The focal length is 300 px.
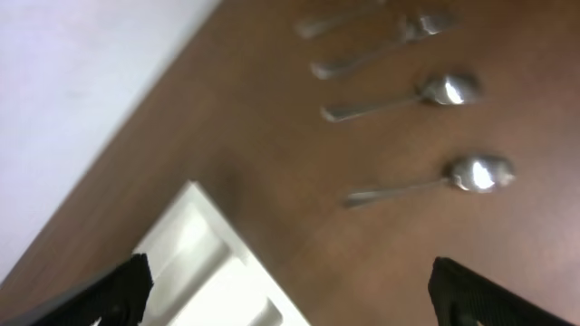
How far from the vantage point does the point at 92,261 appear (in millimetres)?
520

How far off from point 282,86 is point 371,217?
224mm

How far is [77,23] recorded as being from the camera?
420mm

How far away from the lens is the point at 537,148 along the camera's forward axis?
30.6 cm

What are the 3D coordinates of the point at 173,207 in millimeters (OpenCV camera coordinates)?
(-159, 64, 409)

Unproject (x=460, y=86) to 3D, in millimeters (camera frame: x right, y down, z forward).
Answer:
(204, -89, 343)

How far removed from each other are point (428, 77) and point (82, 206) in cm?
62.5

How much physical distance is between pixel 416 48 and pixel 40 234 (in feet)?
2.481

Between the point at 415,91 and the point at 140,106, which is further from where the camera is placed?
the point at 140,106

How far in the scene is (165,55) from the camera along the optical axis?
540 millimetres

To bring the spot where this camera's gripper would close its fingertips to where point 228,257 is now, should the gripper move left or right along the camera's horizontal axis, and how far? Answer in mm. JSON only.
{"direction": "left", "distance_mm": 76}

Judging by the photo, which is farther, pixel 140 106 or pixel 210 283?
pixel 140 106

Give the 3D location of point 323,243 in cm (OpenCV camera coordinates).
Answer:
(4.6, 10.3, 37.3)

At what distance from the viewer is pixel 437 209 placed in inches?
13.05

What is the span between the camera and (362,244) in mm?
355

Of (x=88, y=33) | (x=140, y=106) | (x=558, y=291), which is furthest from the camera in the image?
(x=140, y=106)

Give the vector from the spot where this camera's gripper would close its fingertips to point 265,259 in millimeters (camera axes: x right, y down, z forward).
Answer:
(-30, 98, 304)

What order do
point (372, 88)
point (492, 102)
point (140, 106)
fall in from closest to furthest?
point (492, 102) → point (372, 88) → point (140, 106)

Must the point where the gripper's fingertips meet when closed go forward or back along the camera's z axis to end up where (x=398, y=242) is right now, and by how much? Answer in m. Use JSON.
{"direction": "forward", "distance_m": 0.246}

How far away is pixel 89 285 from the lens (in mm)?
69

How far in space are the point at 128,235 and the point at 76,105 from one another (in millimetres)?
237

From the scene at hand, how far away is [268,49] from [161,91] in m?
0.215

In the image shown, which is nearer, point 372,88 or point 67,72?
point 372,88

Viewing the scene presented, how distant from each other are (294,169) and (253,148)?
0.074 metres

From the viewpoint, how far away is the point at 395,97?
0.370 m

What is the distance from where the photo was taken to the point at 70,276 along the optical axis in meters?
0.535

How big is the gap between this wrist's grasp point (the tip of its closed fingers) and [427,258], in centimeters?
29.0
